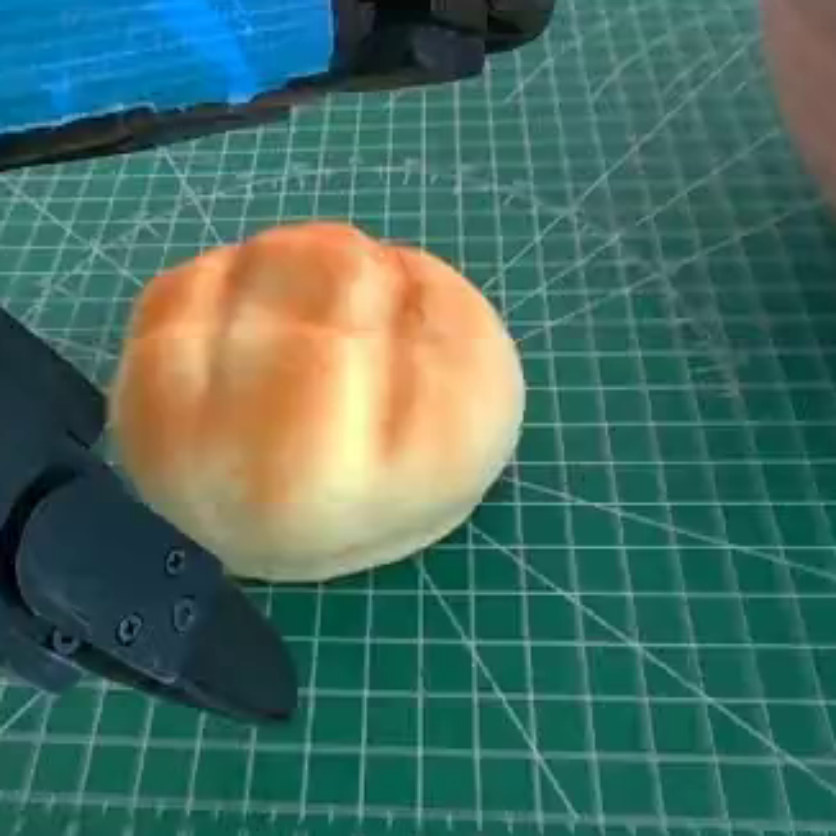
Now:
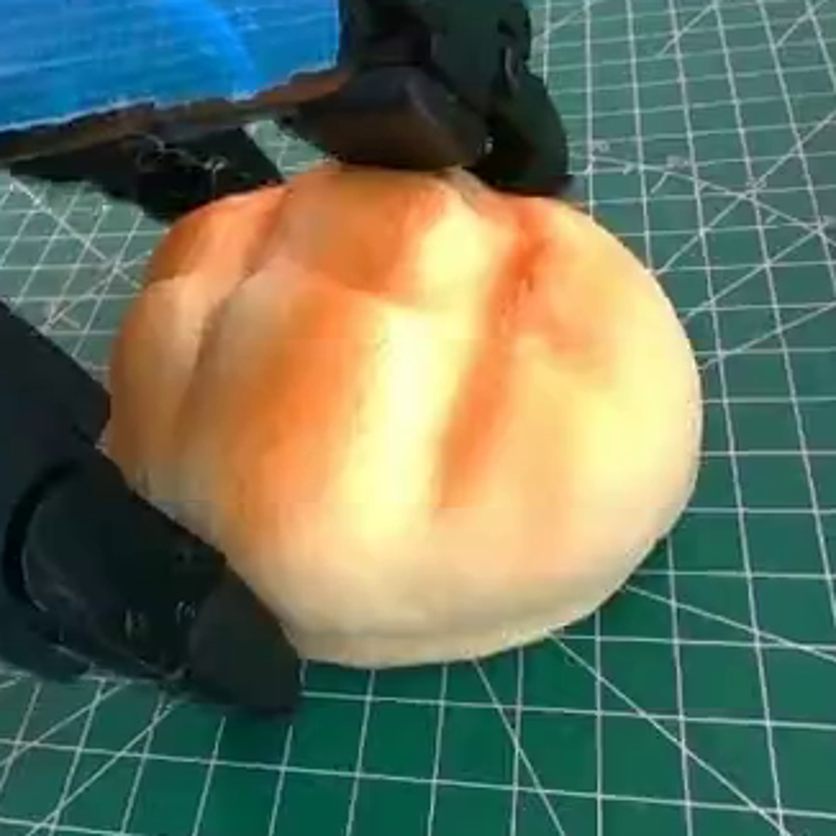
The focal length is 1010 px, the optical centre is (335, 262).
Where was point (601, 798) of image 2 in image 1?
[472, 597]
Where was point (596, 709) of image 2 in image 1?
[468, 546]
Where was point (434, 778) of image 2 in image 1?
[368, 592]
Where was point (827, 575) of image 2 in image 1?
[610, 462]
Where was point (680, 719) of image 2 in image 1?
[520, 549]
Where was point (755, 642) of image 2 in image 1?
[564, 502]
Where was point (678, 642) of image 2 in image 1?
[519, 505]
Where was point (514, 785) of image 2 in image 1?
[418, 593]
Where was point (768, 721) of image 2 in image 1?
[572, 548]
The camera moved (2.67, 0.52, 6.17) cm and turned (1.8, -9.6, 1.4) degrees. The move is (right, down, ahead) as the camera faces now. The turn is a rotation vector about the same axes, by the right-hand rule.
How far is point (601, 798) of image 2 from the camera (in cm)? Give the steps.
Match in image 1: (472, 597)
Lens distortion: small
Corrected for the turn = (472, 597) rotated by (-1.8, 9.6, -1.4) degrees = (662, 641)
Shift in y = 641 - 798 = -157 px
Pixels from centre = 641 - 262 = 379 px
Depth = (focal length * move down - pixels from centre * move ahead) / shift = (1010 * 0.52 - 379 * 6.17) / (-157) = (525.2 - 2338.43) / (-157) = -1813.23 / (-157) = 11.5 cm
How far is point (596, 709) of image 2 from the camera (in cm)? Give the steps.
Match in image 1: (468, 546)
Lens distortion: small
Corrected for the turn = (468, 546) rotated by (-1.8, 9.6, -1.4) degrees = (656, 587)
Shift in y = 587 - 709 = -122 px
Pixels from centre = 587 - 262 = 325 px
Depth = (focal length * move down - pixels from centre * move ahead) / shift = (1010 * 0.52 - 325 * 6.17) / (-122) = (525.2 - 2005.25) / (-122) = -1480.05 / (-122) = 12.1 cm
